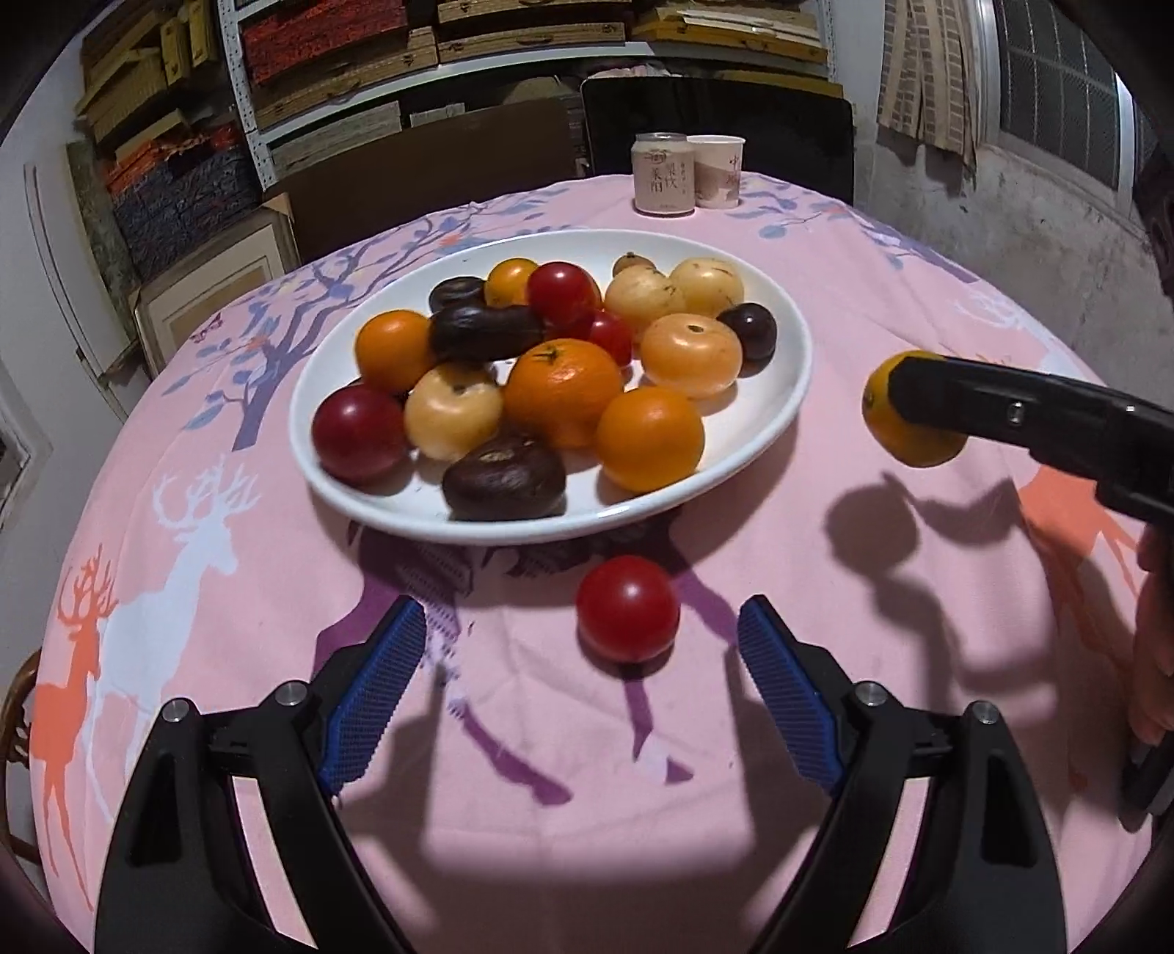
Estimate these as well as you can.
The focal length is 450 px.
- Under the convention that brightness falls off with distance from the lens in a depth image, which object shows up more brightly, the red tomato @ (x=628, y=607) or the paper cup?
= the red tomato
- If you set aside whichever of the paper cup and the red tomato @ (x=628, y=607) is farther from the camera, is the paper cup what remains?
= no
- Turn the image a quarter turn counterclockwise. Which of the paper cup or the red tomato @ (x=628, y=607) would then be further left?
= the paper cup
